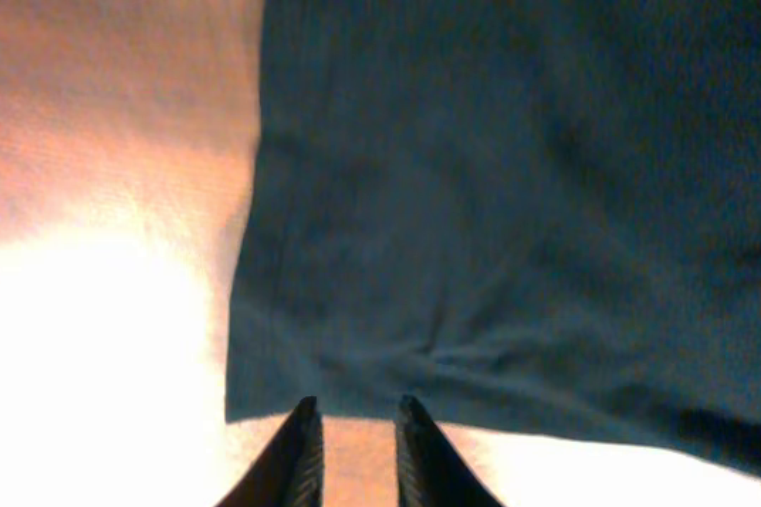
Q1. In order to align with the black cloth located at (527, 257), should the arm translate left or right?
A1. right

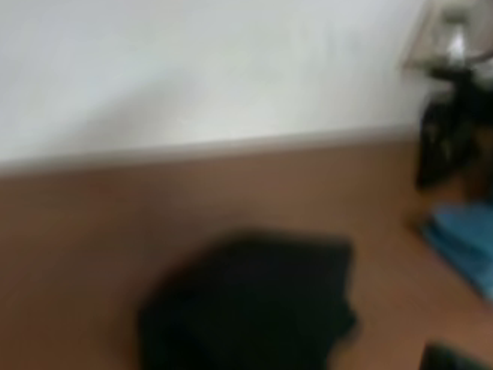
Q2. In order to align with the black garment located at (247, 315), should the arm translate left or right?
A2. right

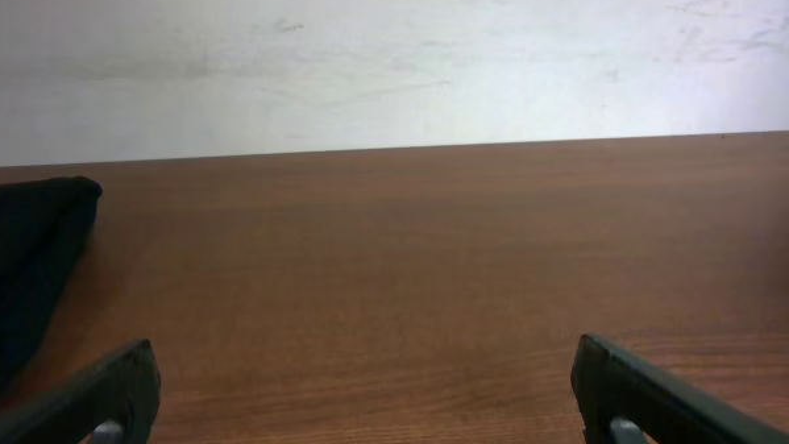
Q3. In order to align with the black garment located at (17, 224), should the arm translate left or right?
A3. left

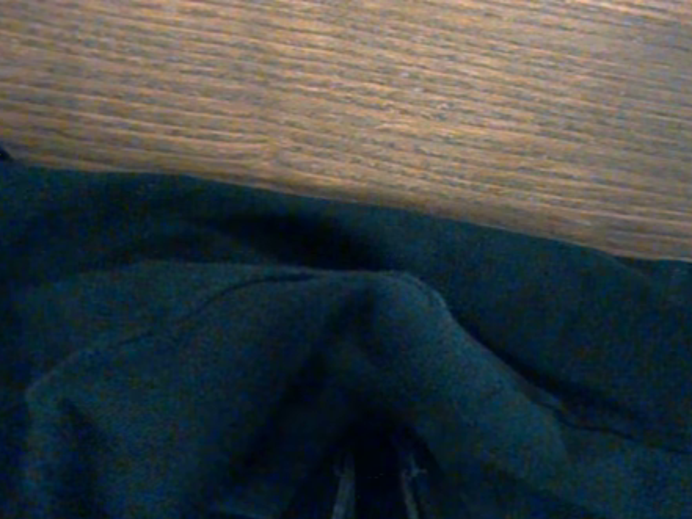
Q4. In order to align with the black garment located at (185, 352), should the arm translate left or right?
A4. left

